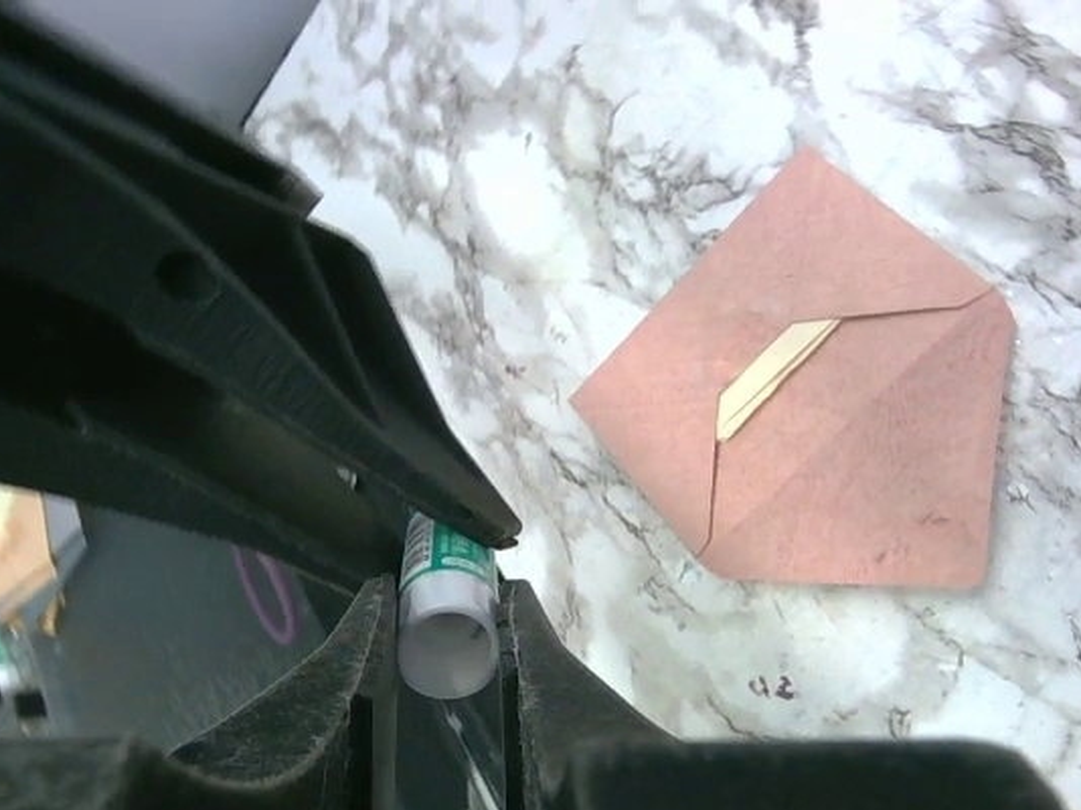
The physical width of the envelope at pixel (857, 476) comes out to 19cm.
For the glue stick versus the narrow pale-yellow strip at pixel (798, 343), the deeper object is the narrow pale-yellow strip.
